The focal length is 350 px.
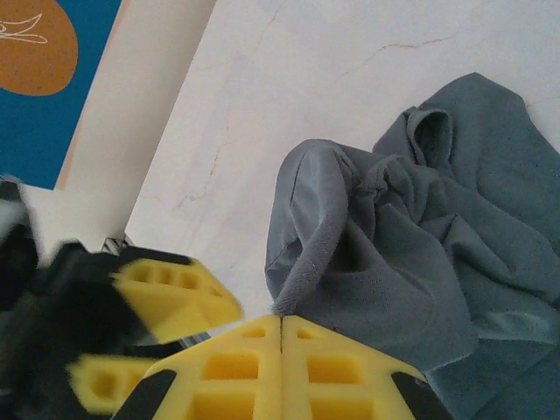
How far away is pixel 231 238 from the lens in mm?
468

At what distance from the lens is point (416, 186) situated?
24.8 centimetres

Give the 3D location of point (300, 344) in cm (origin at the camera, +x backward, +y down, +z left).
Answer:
(-7.4, 2.9, -0.5)

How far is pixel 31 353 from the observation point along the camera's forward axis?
0.138m

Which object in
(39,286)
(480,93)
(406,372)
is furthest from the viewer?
(480,93)

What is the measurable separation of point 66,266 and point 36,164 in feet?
1.750

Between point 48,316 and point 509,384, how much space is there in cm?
27.1

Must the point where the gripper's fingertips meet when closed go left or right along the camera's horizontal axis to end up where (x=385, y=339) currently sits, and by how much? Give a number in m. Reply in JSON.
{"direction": "right", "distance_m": 0.042}

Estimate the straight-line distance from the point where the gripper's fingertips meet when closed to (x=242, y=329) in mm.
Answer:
16

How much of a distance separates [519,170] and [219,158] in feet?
1.264

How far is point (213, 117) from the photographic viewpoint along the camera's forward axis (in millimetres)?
557

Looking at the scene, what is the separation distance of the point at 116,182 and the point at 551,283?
0.698 meters

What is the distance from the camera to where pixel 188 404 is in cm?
5.6

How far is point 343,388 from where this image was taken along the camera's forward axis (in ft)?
0.195

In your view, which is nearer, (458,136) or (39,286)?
(39,286)

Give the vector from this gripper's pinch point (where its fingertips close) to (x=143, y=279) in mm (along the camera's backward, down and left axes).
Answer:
(-81, 2, 70)

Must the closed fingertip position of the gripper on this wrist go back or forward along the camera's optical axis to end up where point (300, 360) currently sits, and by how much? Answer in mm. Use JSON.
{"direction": "back", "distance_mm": 25}

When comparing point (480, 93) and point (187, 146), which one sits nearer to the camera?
point (480, 93)

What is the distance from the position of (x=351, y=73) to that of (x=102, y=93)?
465 mm

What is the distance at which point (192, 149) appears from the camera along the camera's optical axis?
1.906 feet

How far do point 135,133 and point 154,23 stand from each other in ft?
0.683

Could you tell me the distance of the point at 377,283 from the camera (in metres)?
0.147

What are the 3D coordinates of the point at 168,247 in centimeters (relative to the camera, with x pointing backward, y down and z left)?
(-56.7, 6.1, 18.1)

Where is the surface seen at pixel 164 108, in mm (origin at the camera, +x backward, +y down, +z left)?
(-698, -208, 233)

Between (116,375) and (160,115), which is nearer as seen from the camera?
(116,375)

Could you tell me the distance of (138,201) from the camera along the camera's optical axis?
669mm

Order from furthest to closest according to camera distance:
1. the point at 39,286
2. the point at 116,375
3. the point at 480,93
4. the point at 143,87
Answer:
the point at 143,87 → the point at 480,93 → the point at 39,286 → the point at 116,375
